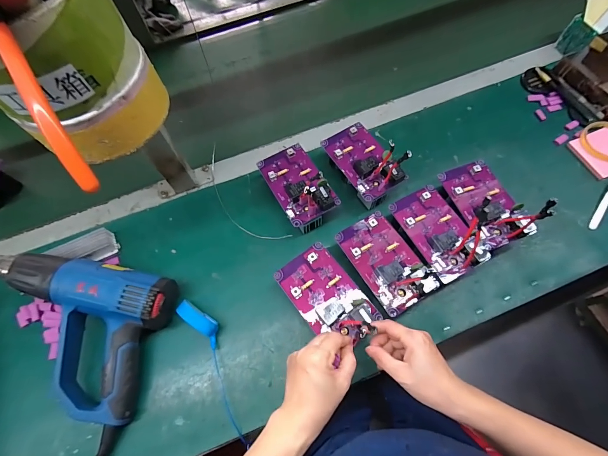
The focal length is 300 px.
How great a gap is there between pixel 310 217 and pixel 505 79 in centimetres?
52.1

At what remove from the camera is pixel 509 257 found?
483 mm

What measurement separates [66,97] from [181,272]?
0.318m

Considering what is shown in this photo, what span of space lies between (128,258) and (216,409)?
27.8 centimetres

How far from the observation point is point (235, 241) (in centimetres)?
51.4

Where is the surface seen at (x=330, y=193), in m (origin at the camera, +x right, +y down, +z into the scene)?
(0.040, -0.053, 0.464)

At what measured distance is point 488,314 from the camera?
1.468ft

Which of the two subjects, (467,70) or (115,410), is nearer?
(115,410)

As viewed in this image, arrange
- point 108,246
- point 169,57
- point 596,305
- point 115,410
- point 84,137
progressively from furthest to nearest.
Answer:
point 596,305
point 169,57
point 108,246
point 115,410
point 84,137

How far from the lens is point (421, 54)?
68.6 cm

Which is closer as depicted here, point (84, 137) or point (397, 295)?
point (84, 137)

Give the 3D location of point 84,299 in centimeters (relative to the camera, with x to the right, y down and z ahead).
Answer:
(-29.6, 9.6, 40.9)

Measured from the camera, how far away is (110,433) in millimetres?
392

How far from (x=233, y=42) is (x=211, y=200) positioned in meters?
0.470

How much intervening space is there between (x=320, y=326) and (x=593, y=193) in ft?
1.692

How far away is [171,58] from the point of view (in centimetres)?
74.8

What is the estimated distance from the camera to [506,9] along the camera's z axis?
0.719m

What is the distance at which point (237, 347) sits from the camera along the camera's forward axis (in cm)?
44.6

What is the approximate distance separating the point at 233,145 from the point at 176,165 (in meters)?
0.230

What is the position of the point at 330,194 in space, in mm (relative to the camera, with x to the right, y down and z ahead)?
(41, -51, 465)

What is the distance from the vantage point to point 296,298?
0.415 meters

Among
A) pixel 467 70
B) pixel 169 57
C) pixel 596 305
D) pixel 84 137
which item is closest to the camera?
pixel 84 137

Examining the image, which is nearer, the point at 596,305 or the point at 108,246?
the point at 108,246
